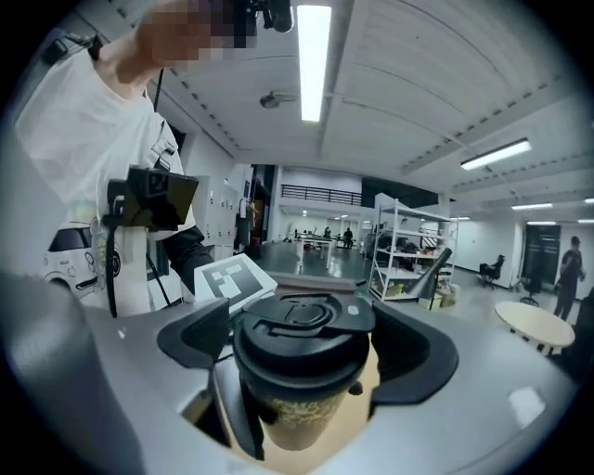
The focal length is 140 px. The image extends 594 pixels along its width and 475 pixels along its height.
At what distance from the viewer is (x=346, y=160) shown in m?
2.608

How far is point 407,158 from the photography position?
2.041 metres

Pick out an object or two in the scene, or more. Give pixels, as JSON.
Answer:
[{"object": "marker cube", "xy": [231, 279]}]

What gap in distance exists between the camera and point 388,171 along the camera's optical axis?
255.4 cm

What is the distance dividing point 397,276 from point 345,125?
257.7cm

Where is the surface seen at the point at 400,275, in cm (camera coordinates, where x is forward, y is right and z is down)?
(219.6, 180.8, 72.0)

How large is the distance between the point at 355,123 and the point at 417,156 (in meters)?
1.398

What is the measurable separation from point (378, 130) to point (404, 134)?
407mm

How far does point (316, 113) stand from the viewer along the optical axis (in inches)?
45.34

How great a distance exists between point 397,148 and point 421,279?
242.1 cm

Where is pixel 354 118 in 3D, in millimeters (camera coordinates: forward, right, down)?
(1445, 687, -1538)

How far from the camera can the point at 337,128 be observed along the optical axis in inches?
67.77

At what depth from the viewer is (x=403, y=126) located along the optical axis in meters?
1.345

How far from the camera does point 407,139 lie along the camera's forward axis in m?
1.567

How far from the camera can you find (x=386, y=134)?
1.598m
